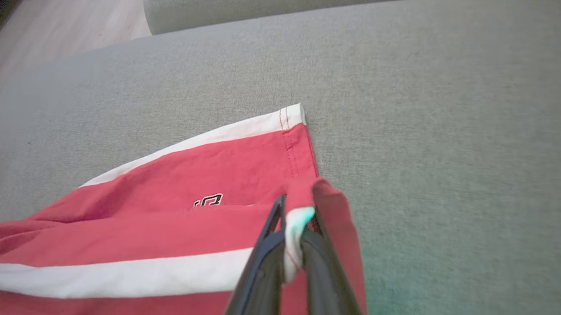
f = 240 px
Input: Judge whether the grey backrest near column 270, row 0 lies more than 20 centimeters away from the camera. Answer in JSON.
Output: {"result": true}
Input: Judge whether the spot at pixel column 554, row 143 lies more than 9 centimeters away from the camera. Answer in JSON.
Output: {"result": true}
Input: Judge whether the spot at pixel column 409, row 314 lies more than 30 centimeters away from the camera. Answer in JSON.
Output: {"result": false}
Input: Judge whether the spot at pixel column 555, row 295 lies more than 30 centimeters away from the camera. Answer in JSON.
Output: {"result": false}
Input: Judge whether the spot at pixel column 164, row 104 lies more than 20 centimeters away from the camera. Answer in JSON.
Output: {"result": true}
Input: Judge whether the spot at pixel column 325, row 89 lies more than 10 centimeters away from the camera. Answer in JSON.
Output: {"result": true}
